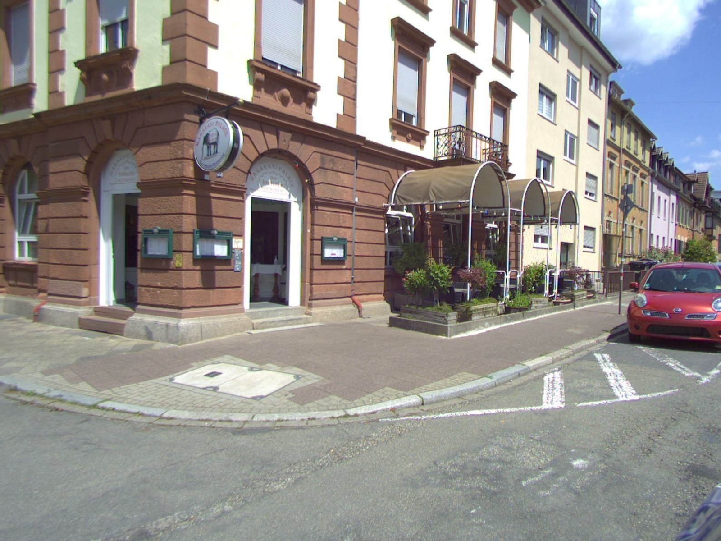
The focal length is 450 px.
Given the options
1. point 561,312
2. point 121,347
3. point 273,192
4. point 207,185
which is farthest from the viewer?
point 561,312

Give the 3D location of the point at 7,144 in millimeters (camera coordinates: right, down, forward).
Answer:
(-8172, -2816, 10525)

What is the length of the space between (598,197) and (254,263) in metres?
21.1

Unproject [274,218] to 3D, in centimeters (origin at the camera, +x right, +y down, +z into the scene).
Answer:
(-211, -124, 1105)

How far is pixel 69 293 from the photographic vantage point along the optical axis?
920 centimetres

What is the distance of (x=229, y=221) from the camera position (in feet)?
27.2

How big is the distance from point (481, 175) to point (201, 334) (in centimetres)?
753

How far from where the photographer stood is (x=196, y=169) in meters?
7.79

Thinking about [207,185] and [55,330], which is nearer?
[207,185]

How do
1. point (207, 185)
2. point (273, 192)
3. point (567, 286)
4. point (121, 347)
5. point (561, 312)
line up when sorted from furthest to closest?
point (567, 286) > point (561, 312) > point (273, 192) > point (207, 185) > point (121, 347)

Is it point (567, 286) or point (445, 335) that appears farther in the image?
point (567, 286)

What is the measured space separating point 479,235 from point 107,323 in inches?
442

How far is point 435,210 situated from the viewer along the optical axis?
41.6 ft

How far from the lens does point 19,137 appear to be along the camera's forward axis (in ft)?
33.6

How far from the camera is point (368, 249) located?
11194 millimetres

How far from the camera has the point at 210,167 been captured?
23.9ft

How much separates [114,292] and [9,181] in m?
4.23

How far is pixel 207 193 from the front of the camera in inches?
315

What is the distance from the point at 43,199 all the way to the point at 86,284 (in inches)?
92.7

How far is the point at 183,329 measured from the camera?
7.61 metres

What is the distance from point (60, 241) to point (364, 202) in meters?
6.56

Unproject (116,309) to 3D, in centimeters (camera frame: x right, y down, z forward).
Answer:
(-470, 71, 876)

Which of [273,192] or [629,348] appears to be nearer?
[629,348]
